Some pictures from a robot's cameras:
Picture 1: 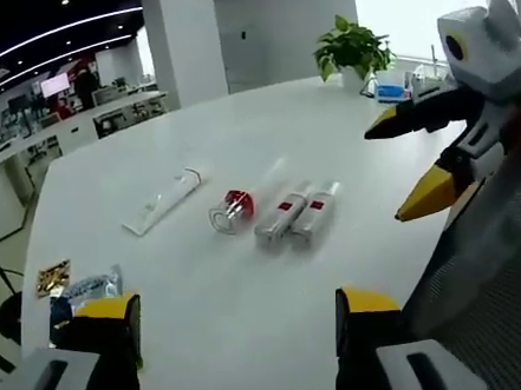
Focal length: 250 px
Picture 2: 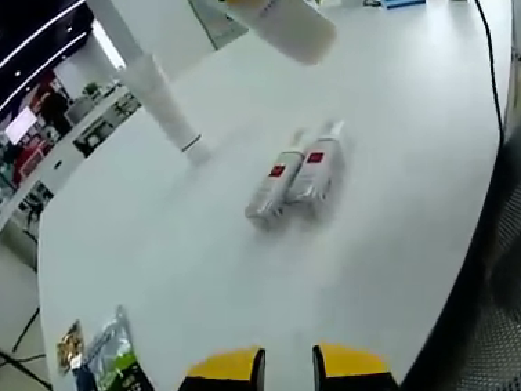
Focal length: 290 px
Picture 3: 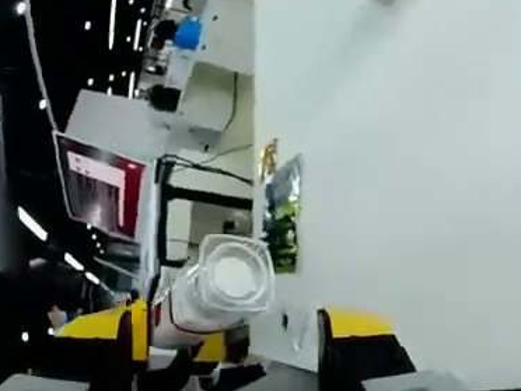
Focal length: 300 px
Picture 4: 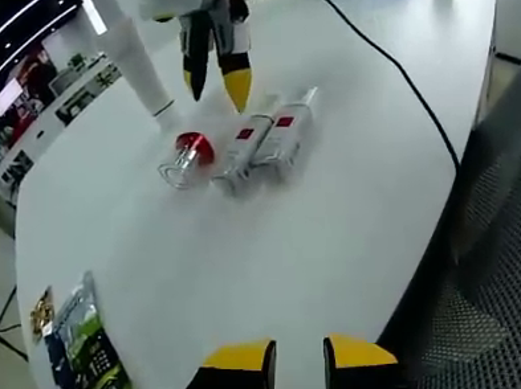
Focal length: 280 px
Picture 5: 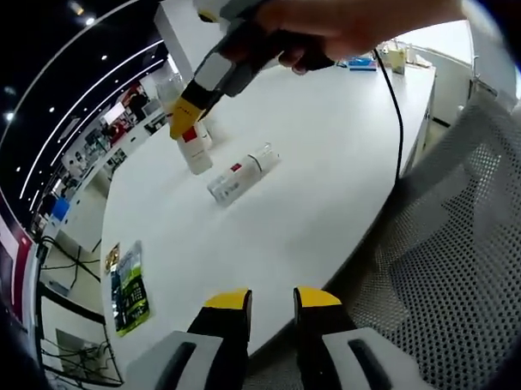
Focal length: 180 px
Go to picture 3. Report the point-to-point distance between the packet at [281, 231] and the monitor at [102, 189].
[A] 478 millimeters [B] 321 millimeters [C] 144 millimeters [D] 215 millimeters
A
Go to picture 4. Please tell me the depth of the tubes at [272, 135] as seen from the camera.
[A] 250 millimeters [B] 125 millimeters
A
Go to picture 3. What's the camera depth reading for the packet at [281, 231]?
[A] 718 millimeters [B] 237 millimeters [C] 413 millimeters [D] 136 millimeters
C
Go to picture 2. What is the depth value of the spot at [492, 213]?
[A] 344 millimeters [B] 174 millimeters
B
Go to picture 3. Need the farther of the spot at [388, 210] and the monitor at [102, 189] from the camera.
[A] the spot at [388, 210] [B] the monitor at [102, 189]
B
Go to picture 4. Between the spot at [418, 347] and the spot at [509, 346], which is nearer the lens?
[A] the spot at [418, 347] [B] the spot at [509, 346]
B
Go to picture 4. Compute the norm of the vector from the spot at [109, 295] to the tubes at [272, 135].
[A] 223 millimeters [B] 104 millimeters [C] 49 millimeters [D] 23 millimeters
A
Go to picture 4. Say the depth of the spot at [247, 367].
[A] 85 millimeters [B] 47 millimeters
A
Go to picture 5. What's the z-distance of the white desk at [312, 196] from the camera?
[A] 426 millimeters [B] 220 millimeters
B
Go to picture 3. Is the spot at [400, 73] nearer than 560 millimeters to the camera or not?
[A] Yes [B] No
A
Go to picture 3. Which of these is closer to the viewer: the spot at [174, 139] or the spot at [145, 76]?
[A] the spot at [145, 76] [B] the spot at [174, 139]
B
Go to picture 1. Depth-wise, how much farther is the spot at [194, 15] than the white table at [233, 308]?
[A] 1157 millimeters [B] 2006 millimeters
B
